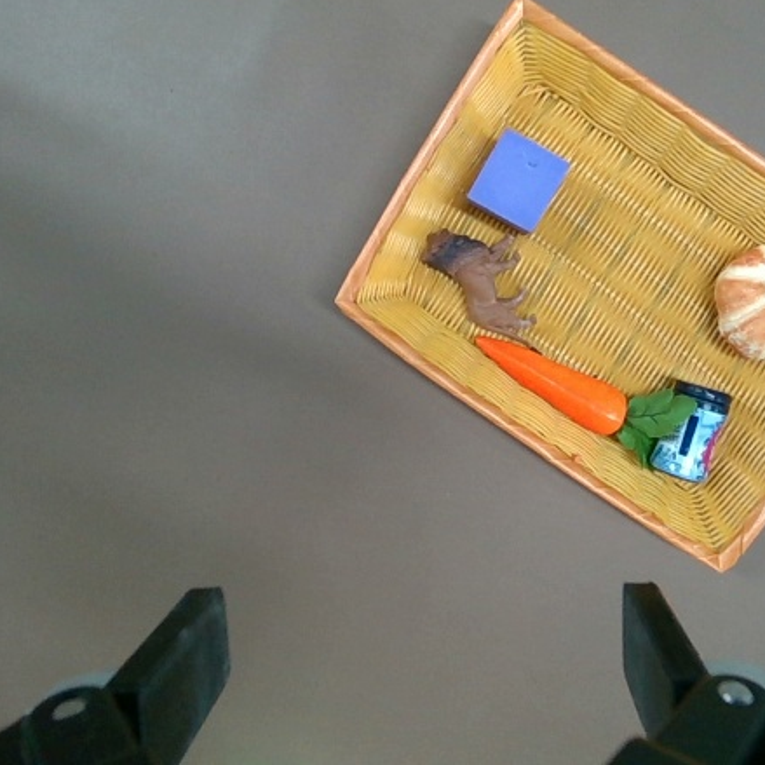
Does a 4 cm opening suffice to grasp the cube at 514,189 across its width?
Nope.
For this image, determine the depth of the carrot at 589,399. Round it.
57 cm.
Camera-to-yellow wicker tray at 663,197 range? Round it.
58 cm.
